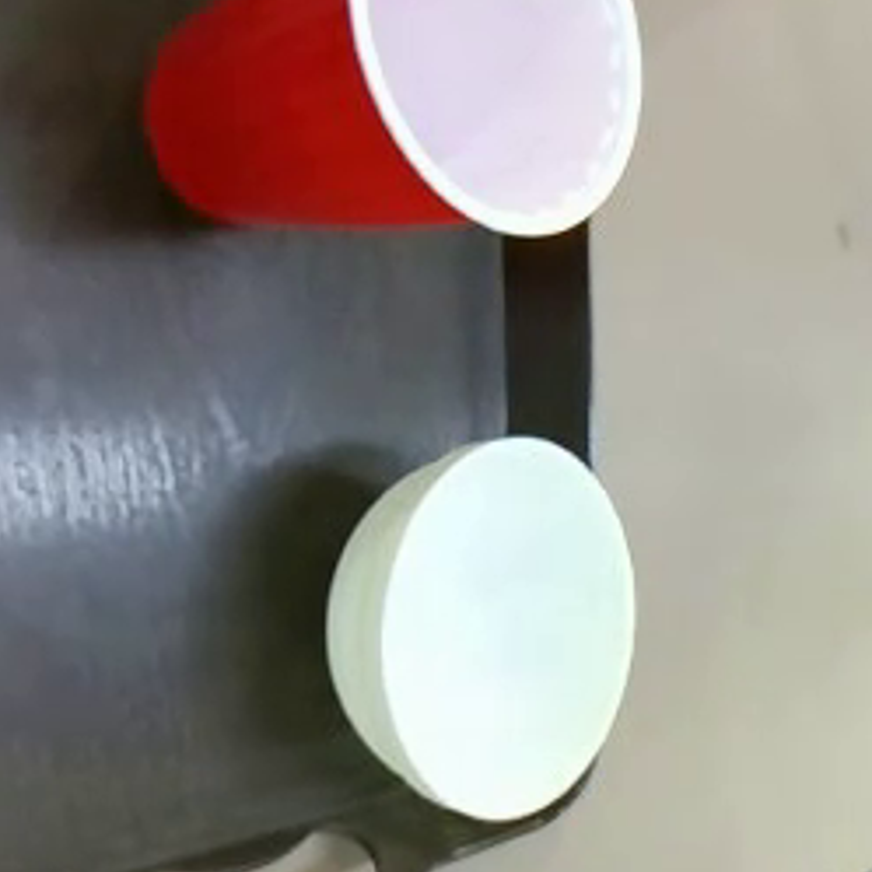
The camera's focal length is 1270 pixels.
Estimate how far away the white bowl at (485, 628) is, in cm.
37.6
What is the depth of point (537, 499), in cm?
38.6
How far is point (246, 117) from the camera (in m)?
0.291
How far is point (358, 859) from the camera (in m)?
0.421
